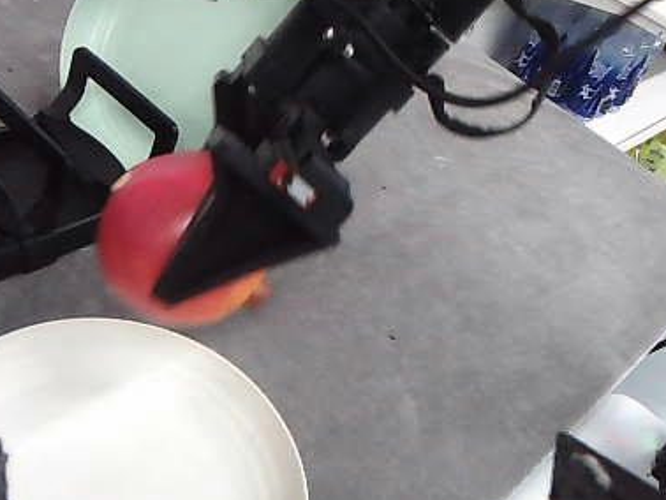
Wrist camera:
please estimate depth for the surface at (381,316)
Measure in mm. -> Roughly 595 millimeters.
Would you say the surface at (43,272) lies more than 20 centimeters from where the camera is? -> Yes
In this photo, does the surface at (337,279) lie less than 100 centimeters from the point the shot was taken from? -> Yes
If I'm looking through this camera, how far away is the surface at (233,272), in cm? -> Roughly 31.4 centimeters from the viewpoint.
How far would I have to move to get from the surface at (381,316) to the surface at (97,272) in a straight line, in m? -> About 0.208 meters apart.
